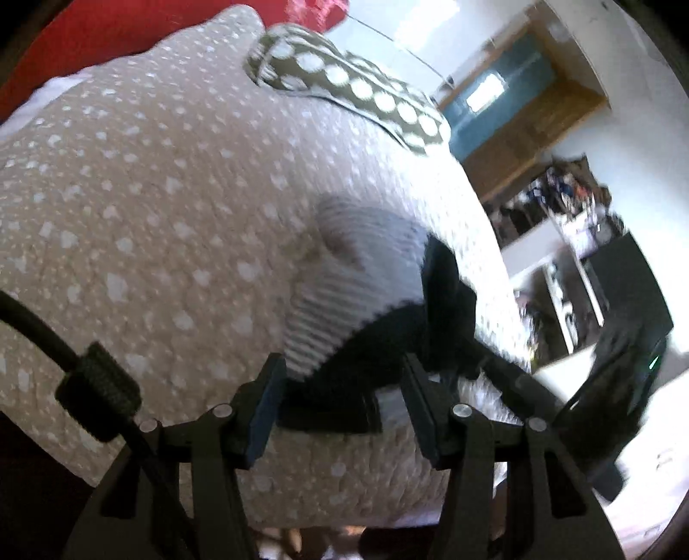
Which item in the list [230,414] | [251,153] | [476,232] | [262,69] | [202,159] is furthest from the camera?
[476,232]

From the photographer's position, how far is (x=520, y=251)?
147.8 centimetres

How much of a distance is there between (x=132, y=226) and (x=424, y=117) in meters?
0.491

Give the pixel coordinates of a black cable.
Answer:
(39, 332)

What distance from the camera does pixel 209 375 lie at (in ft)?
0.433

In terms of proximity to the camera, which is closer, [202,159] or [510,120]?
[202,159]

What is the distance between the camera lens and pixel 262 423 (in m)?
0.076

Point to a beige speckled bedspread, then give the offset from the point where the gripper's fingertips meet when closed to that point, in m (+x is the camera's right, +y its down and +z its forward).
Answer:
(151, 194), offset (-0.145, -0.107, 0.022)

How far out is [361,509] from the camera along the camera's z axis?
0.474 ft

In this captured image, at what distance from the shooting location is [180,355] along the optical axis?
4.98 inches

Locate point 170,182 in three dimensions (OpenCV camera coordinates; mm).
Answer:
(-137, -86, 165)

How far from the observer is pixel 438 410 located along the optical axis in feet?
0.249

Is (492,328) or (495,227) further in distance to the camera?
(495,227)

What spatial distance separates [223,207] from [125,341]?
12.1cm

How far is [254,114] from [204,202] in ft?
0.585

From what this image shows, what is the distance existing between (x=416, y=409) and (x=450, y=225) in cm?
36.6

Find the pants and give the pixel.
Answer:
[366,267]

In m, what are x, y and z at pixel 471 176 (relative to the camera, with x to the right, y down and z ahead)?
(1.467, -1.289, 2.572)

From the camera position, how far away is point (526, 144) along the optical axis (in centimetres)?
188.1

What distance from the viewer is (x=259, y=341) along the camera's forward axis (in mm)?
156
